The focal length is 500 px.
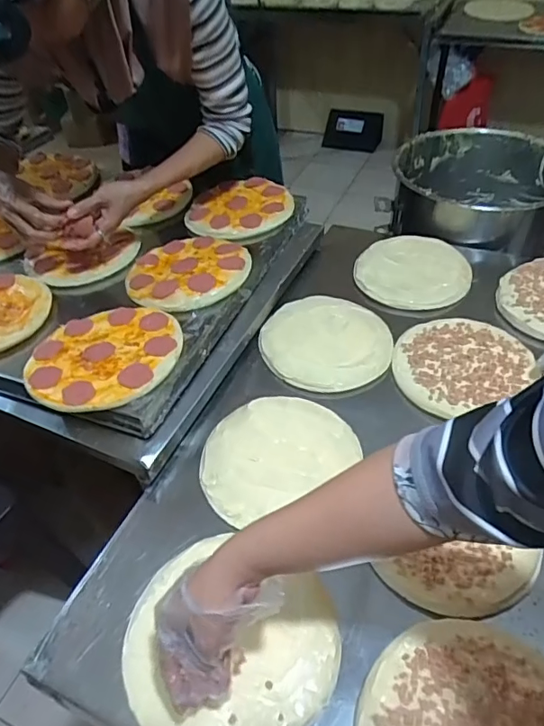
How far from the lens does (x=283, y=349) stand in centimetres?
76.3

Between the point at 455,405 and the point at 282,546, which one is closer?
the point at 282,546

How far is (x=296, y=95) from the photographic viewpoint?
101.79 inches

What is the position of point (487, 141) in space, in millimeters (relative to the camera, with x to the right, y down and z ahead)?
(492, -504, 1147)

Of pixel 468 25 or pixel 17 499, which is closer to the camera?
pixel 17 499

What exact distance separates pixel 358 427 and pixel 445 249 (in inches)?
17.50

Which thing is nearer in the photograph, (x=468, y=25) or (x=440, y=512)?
(x=440, y=512)

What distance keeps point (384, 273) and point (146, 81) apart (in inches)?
19.76

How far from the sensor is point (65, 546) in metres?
1.062

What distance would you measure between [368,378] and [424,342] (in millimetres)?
120

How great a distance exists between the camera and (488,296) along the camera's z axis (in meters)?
1.023

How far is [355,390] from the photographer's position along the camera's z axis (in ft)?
2.383

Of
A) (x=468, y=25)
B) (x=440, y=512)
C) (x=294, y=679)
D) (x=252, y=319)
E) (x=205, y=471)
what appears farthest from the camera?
(x=468, y=25)

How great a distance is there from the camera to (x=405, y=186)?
1001mm

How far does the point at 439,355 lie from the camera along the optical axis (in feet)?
2.488

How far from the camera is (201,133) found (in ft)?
2.764

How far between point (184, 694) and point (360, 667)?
0.179 meters

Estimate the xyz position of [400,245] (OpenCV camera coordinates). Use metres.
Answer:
(0.242, -0.222, 0.949)

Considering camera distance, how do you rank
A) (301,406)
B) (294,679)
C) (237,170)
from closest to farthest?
(294,679)
(301,406)
(237,170)

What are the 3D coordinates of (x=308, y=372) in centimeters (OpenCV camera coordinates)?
(5.4, 1.4, 73.9)

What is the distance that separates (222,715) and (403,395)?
17.50 inches

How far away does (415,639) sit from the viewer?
485 mm

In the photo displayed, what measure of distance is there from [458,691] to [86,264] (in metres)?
0.770
